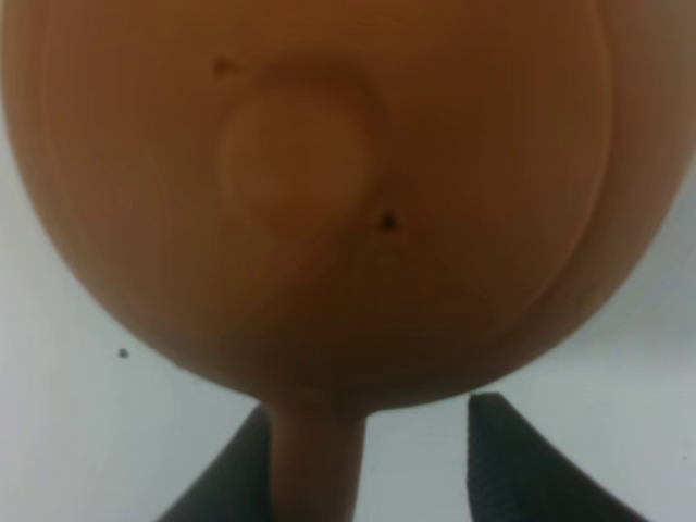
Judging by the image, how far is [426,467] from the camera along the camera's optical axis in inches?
6.12

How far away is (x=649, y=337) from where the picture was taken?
0.440 ft

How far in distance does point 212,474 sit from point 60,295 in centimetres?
8.5

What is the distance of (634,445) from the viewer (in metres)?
0.143

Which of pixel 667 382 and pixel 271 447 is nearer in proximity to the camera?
pixel 271 447

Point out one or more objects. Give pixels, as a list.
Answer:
- squat reddish-brown clay teapot (327, 196)

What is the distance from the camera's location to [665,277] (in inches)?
5.08

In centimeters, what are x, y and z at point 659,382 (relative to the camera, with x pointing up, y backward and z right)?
(-2.5, -13.7, 6.3)

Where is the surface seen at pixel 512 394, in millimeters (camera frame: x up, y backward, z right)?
(-29, -145, 35)

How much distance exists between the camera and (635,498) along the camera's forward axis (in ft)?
0.485

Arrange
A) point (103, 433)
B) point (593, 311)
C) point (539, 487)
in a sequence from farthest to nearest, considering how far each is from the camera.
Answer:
point (103, 433) → point (593, 311) → point (539, 487)

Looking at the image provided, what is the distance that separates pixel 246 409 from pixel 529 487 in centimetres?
8.9

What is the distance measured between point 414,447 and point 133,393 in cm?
7.0

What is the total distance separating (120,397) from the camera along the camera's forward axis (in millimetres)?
165

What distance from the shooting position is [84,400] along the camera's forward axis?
0.550 feet

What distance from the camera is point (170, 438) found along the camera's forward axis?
0.167 m

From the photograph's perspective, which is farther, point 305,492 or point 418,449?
point 418,449
